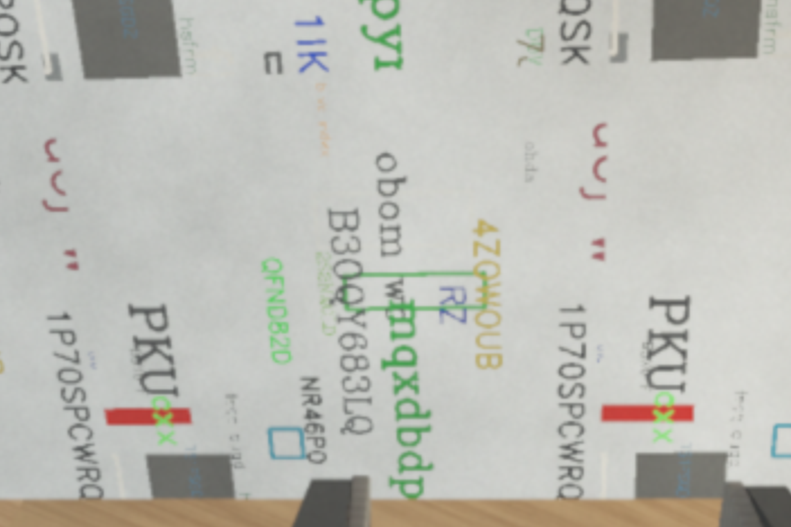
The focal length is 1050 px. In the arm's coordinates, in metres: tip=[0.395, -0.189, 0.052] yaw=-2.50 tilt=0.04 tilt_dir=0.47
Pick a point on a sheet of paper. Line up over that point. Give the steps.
Sheet of paper: pixel (429, 34)
Going straight down, the gripper lands at: (509, 188)
Error right in the picture: about -0.019 m
Error up in the picture: about 0.037 m
Picture right, in the arm's axes = (cos(yaw), sin(yaw)) = (cos(-2.50), sin(-2.50)) = (-0.801, -0.598)
Picture up, in the arm's axes = (-sin(yaw), cos(yaw)) = (0.598, -0.801)
Move = error right * picture right + error up * picture up = -0.019 * (-0.801, -0.598) + 0.037 * (0.598, -0.801) = (0.037, -0.018) m
Goal = tip + move = (0.395, -0.189) + (0.037, -0.018) = (0.432, -0.207) m
Distance to move = sqrt(0.037^2 + (-0.018)^2) = 0.041 m
Lined up before the move (within 0.02 m)? 0.041 >= 0.02, so no
